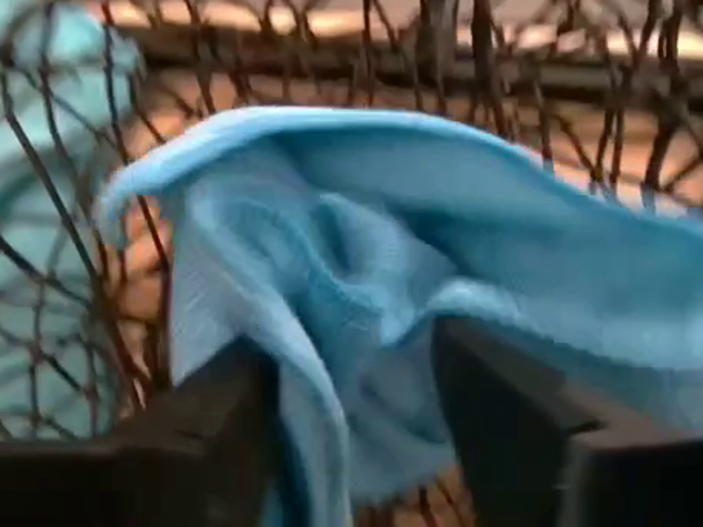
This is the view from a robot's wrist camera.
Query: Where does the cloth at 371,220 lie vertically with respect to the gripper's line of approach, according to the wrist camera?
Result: Up 2.4 cm.
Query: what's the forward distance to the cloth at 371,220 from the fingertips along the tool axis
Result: Around 0.9 cm.
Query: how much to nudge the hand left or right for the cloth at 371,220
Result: Right 0.2 cm.
